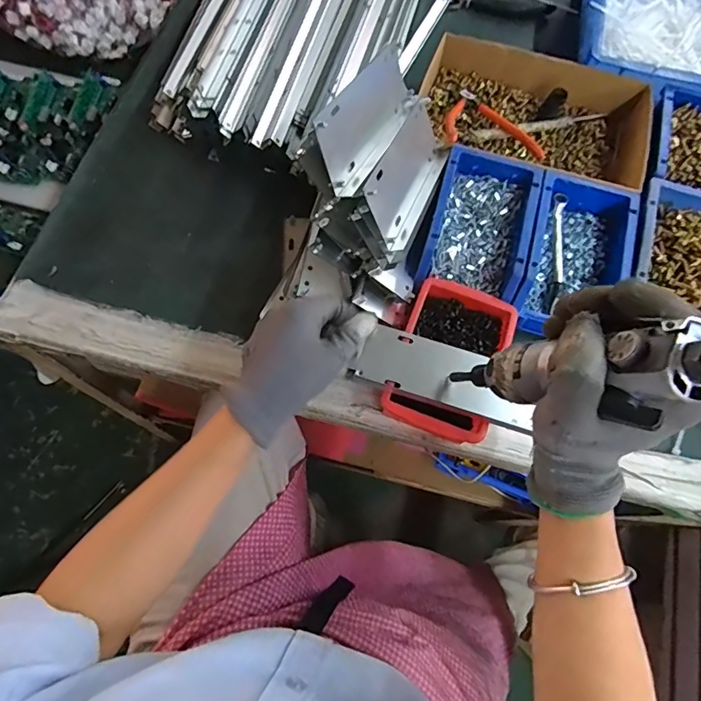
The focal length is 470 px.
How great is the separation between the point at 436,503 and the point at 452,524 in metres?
0.064

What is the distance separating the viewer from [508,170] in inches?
20.34

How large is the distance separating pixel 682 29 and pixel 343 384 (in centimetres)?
65.5

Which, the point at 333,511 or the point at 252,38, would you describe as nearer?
the point at 252,38

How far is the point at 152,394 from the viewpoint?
85.9 cm

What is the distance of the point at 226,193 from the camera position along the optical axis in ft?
1.830

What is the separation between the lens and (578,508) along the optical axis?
0.276 m

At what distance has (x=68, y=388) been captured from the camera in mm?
1216

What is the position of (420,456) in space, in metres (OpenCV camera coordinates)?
(0.122, 0.186, 0.820)

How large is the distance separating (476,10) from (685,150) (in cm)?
37.6

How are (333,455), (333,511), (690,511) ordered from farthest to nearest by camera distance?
1. (333,511)
2. (333,455)
3. (690,511)

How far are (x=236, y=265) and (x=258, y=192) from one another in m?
0.101

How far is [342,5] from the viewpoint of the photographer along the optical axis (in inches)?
23.91

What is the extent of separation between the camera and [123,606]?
0.334m

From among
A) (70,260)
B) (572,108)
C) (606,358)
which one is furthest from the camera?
(572,108)

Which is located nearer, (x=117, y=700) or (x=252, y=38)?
(x=117, y=700)

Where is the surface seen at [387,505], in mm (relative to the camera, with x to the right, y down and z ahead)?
(87, 366, 1105)

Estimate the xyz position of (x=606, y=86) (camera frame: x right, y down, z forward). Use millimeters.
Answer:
(314, -324, 575)

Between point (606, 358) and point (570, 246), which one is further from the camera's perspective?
point (570, 246)

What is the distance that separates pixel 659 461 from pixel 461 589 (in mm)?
433

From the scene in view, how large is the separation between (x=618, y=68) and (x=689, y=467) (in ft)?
1.527

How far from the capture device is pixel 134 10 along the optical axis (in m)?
0.670

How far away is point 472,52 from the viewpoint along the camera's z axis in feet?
1.924
